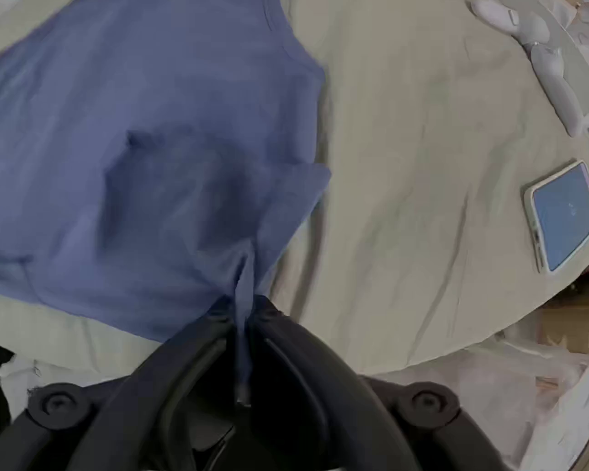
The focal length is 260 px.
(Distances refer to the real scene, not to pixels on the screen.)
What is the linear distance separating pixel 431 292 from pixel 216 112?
19.5 centimetres

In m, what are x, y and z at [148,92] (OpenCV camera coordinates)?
(-0.109, -0.109, 0.155)

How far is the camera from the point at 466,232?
16.8 cm

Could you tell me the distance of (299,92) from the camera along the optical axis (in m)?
0.176

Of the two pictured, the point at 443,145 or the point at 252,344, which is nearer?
the point at 252,344

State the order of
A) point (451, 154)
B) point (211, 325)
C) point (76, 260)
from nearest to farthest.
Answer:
point (211, 325)
point (76, 260)
point (451, 154)

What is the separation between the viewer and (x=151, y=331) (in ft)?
0.456

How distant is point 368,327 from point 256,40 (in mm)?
237

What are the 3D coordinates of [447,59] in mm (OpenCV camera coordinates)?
(168, -166, 198)

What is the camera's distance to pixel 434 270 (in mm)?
164

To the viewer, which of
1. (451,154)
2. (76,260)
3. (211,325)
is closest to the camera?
(211,325)

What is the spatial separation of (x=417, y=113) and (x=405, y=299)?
141 mm

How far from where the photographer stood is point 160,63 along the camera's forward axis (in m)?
0.158

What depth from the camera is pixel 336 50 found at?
195 mm

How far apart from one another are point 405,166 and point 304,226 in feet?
0.283

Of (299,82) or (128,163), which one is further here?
(299,82)

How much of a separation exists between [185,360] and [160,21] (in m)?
0.270

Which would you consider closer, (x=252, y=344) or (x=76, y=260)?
(x=252, y=344)

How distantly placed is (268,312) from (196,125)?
138 mm

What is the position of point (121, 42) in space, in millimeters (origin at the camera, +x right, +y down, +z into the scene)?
(-152, -174, 152)

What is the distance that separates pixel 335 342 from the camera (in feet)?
0.507

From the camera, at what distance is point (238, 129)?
0.540 ft

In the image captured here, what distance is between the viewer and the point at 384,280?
16.1 cm
